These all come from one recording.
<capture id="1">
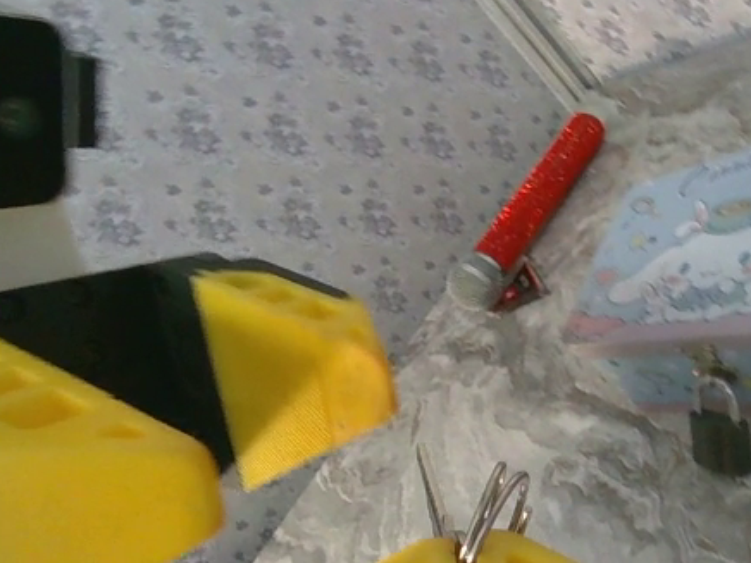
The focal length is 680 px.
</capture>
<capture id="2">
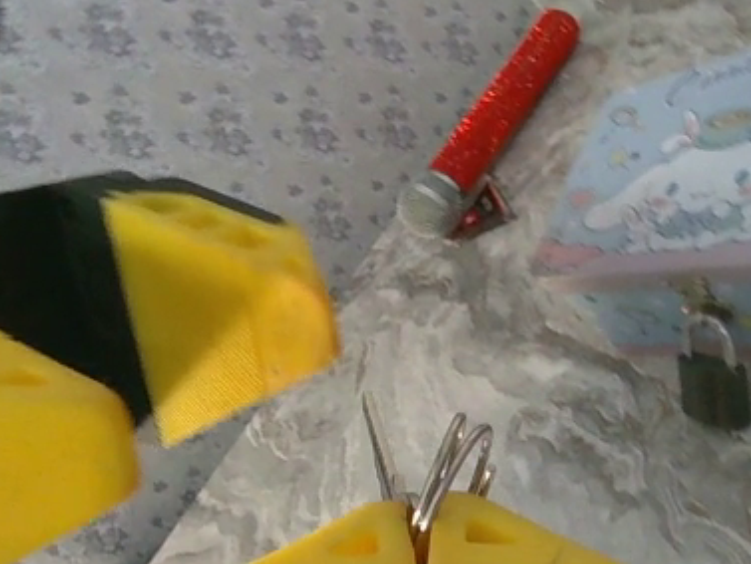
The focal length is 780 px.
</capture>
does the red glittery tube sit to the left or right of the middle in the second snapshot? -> right
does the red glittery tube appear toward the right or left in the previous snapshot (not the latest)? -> right
